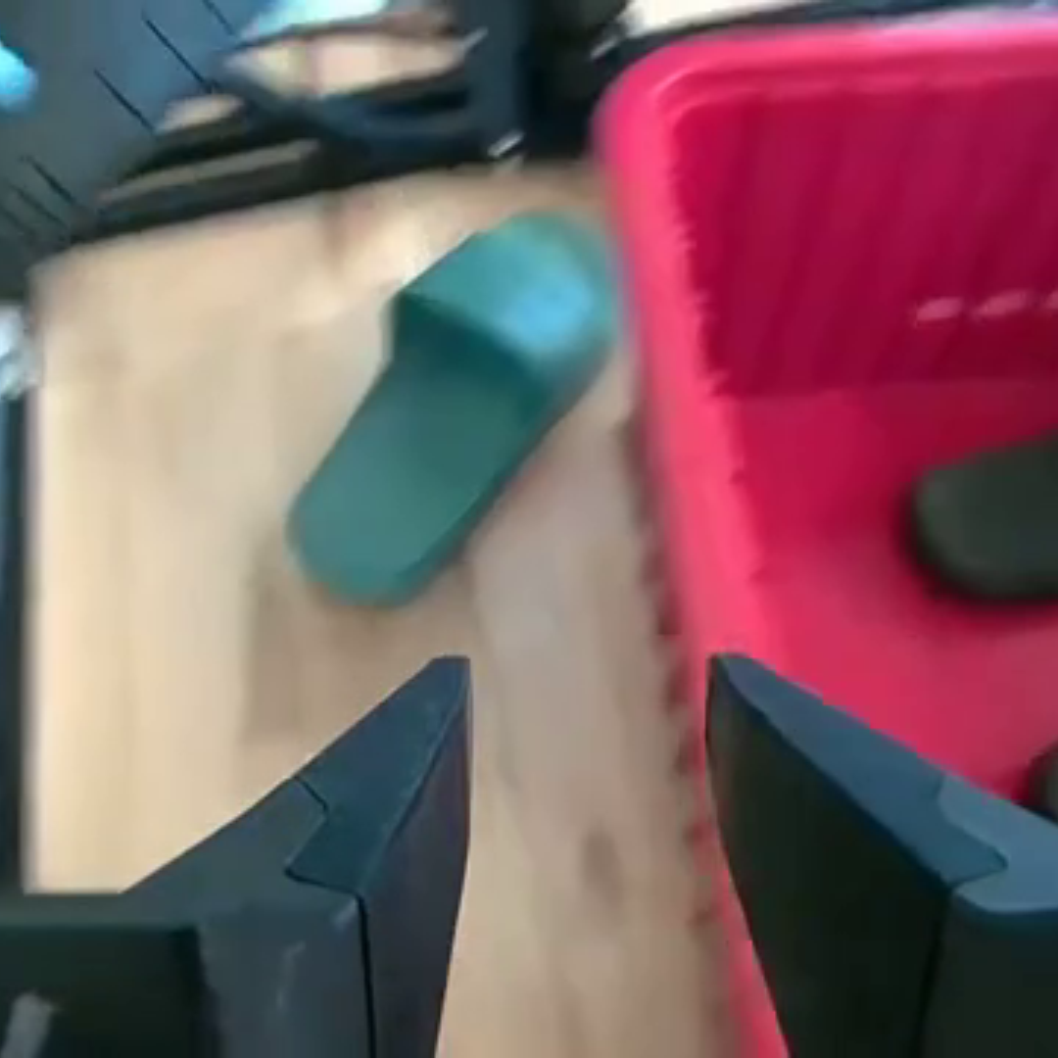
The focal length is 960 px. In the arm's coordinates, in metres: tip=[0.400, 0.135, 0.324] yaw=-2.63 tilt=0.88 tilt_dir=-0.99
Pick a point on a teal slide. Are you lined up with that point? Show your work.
Teal slide: at (504, 318)
Where the gripper would land if it went straight down: (605, 974)
Gap right in the image ≈ -0.037 m
Gap up in the image ≈ 0.300 m
Image right, in the arm's axes = (cos(yaw), sin(yaw)) = (cos(-2.63), sin(-2.63)) = (-0.872, -0.490)
Image up, in the arm's axes = (-sin(yaw), cos(yaw)) = (0.490, -0.872)
Move = gap right × image right + gap up × image up = -0.037 × (-0.872, -0.490) + 0.300 × (0.490, -0.872) = (0.179, -0.243) m
New position = tip + move = (0.400, 0.135) + (0.179, -0.243) = (0.579, -0.108) m
Length of the move = √(0.179² + (-0.243)²) = 0.302 m
Lined up (within 0.02 m)? 0.302 ≥ 0.02, so no
